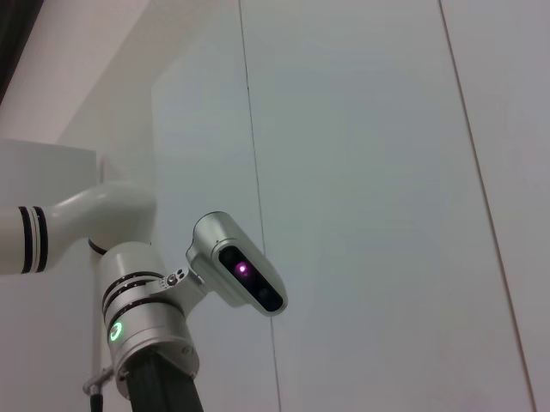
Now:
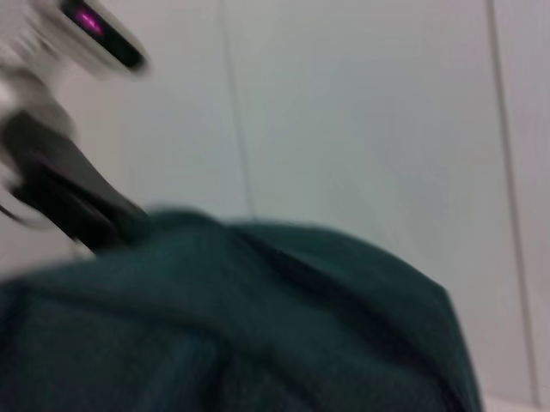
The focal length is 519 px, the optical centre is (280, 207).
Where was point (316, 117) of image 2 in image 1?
[353, 364]
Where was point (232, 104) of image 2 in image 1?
[273, 342]
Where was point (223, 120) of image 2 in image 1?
[264, 356]
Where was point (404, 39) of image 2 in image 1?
[430, 304]
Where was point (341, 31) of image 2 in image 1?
[373, 290]
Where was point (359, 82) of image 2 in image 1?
[392, 337]
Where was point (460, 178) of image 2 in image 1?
out of view
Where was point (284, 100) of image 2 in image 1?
[323, 344]
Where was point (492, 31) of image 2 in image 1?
[509, 306]
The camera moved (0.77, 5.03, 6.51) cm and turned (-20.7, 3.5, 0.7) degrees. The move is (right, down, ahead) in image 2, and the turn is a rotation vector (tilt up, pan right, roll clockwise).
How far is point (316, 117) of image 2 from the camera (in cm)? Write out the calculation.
Match in image 1: (353, 364)
Lens distortion: small
Corrected for the turn = (353, 364) rotated by (20.7, -3.5, -0.7) degrees = (319, 171)
Parallax in y = 171 − 117 = 54 px
Pixels from centre = 171 − 207 = -36 px
Depth = (focal length × move down − pixels from centre × move ahead) / parallax = (519 × 5.03 − (-36) × 6.51) / 54 = (2610.57 − (-234.36)) / 54 = 2844.93 / 54 = 52.7 cm
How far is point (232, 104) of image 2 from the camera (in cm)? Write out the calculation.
Match in image 1: (273, 342)
Lens distortion: small
Corrected for the turn = (273, 342) rotated by (20.7, -3.5, -0.7) degrees = (242, 152)
Parallax in y = 152 − 104 = 48 px
Pixels from centre = 152 − 207 = -55 px
Depth = (focal length × move down − pixels from centre × move ahead) / parallax = (519 × 5.03 − (-55) × 6.51) / 48 = (2610.57 − (-358.05)) / 48 = 2968.62 / 48 = 61.8 cm
